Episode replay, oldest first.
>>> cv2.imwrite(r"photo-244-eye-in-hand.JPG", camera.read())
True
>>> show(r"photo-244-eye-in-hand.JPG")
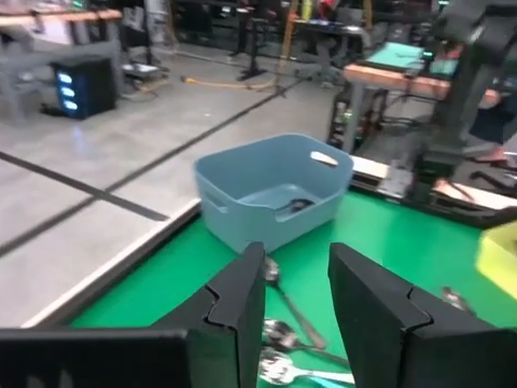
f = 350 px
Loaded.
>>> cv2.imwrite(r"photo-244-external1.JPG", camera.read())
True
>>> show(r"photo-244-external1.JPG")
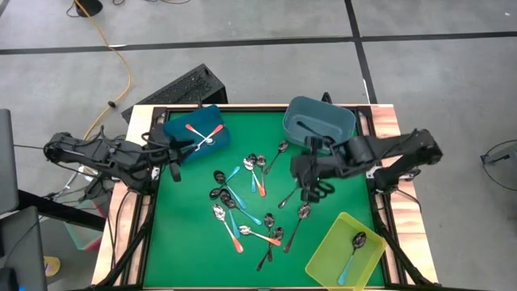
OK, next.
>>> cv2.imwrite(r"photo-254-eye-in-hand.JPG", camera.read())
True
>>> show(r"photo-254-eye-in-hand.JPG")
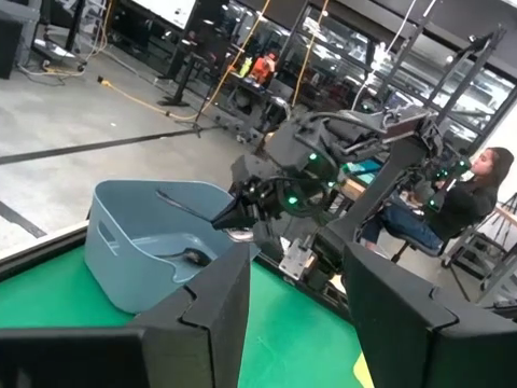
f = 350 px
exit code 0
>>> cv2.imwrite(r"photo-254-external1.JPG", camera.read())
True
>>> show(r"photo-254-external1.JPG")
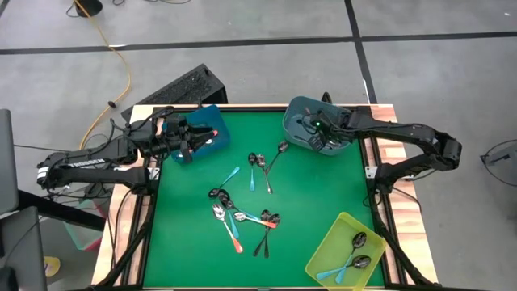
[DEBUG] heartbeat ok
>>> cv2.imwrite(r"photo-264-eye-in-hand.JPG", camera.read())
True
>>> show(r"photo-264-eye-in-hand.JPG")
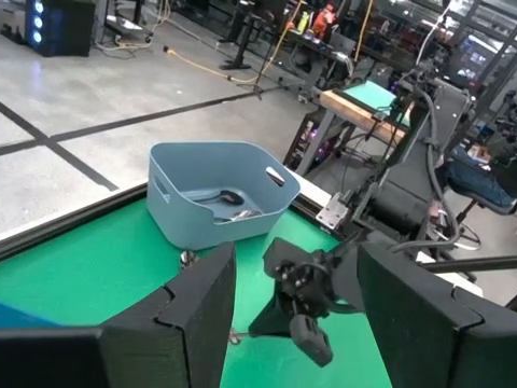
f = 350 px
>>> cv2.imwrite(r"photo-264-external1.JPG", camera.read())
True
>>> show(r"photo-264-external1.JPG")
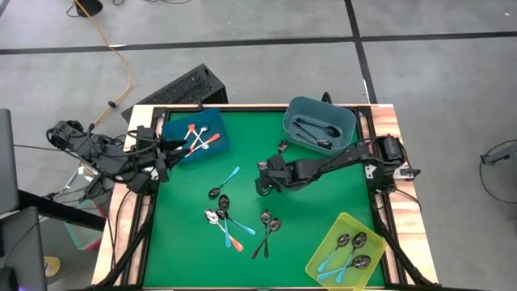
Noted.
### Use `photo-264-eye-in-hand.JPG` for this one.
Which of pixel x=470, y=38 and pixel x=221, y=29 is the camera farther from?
Pixel x=221, y=29.

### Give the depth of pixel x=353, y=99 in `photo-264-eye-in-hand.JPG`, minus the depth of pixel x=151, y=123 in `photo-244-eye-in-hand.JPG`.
-1.05m.

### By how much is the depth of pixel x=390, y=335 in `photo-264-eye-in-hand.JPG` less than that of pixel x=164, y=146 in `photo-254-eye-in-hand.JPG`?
3.16m.

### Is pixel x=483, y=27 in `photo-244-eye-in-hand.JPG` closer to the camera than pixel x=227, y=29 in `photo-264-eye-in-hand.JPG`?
Yes.

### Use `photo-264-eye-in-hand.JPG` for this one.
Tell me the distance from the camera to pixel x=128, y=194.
0.64m.

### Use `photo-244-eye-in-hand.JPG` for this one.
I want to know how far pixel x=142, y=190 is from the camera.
2.20m.

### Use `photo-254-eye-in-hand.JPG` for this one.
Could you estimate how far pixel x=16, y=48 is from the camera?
2.79m.

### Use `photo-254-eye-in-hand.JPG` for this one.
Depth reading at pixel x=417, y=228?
2.13m.

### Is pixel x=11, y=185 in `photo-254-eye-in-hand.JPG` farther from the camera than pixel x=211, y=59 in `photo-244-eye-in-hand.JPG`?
No.

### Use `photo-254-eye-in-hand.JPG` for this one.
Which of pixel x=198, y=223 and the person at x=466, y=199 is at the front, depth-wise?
Pixel x=198, y=223.

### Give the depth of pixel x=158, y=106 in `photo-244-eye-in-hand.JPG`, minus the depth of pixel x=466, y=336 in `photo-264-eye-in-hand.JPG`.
3.45m.

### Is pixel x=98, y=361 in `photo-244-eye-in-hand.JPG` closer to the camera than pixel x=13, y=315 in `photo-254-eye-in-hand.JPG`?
Yes.

